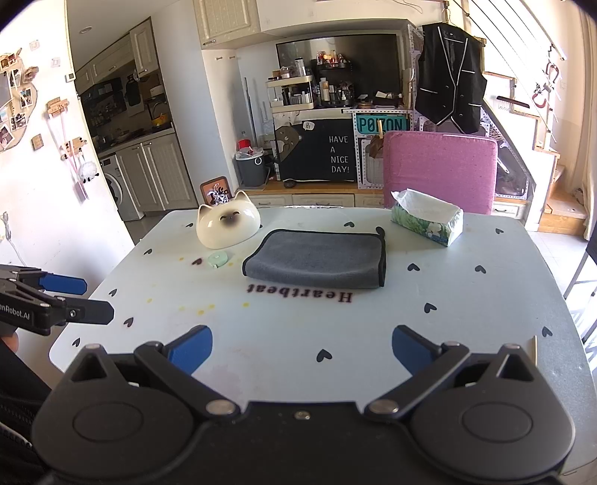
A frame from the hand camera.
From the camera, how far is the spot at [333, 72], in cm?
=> Approx. 165.5 centimeters
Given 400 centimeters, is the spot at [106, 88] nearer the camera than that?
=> Yes
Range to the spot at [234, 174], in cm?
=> Approx. 220.1 centimeters
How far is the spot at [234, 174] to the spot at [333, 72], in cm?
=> Approx. 114.9 centimeters
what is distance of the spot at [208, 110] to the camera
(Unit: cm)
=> Approx. 180.9 centimeters
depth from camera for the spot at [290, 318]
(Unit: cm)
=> Approx. 49.9 centimeters
